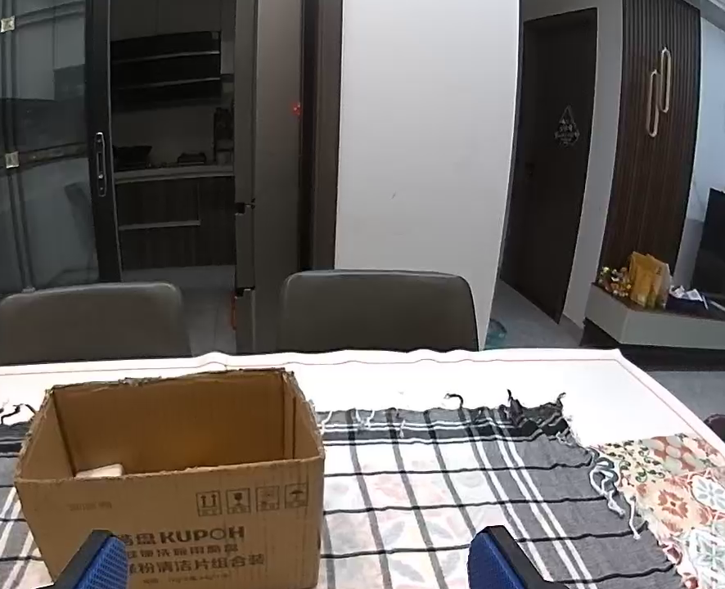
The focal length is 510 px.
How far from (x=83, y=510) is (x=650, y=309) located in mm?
2846

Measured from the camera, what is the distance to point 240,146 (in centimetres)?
169.5

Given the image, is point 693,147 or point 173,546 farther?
point 693,147

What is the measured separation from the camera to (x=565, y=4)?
2.862 meters

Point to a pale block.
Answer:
(101, 469)

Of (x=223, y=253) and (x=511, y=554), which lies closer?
(x=511, y=554)

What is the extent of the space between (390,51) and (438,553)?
1.444m

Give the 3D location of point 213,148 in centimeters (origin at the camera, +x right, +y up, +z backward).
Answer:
(-106.7, 112.6, -355.9)

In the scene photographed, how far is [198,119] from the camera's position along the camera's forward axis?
3.473 m

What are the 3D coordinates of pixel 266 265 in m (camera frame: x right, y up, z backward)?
(-0.352, 0.112, -1.855)

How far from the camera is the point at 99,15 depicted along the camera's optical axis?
1.290m

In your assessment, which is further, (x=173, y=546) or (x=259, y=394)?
(x=259, y=394)

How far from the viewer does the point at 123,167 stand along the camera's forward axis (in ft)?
10.741

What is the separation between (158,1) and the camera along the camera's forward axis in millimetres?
2982

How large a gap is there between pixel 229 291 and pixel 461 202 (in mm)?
1904

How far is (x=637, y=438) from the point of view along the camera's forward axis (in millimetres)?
666

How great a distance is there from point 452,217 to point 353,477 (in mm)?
1277

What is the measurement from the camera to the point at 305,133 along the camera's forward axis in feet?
5.343
